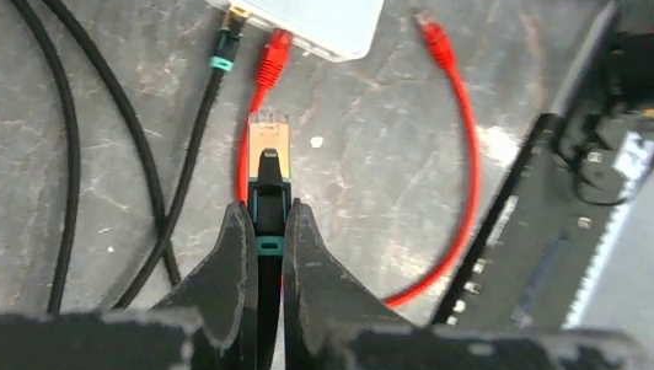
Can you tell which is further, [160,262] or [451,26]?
[451,26]

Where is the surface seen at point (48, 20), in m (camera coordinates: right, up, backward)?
(-0.139, 0.082, -0.250)

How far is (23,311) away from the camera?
257mm

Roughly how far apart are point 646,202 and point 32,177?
507 mm

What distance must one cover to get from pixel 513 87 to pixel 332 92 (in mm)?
161

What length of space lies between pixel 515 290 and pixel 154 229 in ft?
0.947

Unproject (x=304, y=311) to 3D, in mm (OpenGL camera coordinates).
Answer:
(-4, -18, -78)

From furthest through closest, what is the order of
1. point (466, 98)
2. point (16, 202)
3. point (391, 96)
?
1. point (466, 98)
2. point (391, 96)
3. point (16, 202)

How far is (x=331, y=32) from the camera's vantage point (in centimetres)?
30.5

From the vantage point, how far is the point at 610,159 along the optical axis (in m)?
0.467

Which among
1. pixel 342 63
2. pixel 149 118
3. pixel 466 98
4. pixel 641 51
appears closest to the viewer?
pixel 149 118

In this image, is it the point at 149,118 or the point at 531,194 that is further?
the point at 531,194

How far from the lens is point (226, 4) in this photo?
27.8 centimetres

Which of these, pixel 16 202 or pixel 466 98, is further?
pixel 466 98

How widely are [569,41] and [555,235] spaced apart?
0.521ft

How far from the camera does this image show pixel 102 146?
0.268m

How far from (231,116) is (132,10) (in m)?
0.079

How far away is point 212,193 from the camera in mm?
302

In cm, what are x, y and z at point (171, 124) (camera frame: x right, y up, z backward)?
(-8.6, 3.3, -28.6)

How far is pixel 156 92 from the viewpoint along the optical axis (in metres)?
0.280

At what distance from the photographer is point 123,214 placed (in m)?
0.277

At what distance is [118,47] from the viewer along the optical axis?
0.877ft
